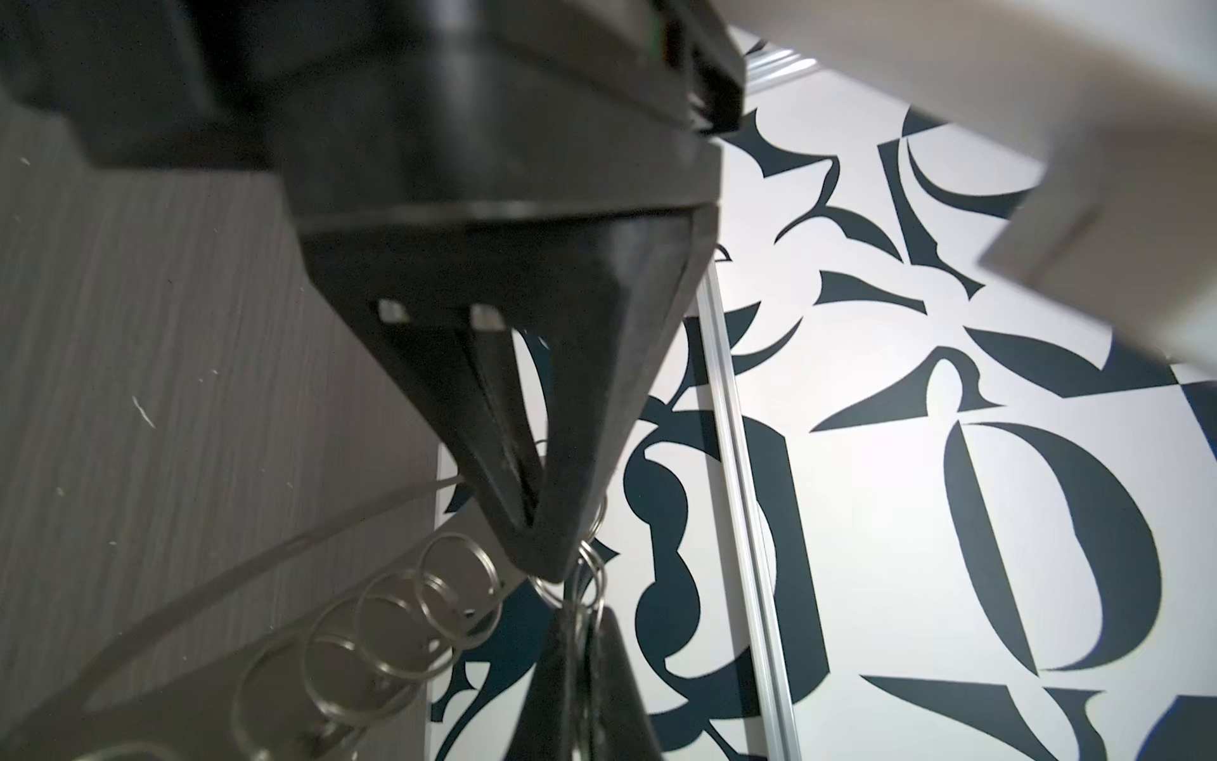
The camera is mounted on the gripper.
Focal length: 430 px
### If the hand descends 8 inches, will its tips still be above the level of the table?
yes

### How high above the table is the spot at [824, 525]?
18.9 inches

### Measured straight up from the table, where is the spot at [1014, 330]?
27.4 inches

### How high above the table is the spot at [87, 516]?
0.0 inches

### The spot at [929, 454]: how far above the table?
23.3 inches

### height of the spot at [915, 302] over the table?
24.4 inches

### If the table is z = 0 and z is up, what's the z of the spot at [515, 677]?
3.9 inches

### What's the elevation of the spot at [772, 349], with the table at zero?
18.2 inches

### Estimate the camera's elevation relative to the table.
15.7 inches

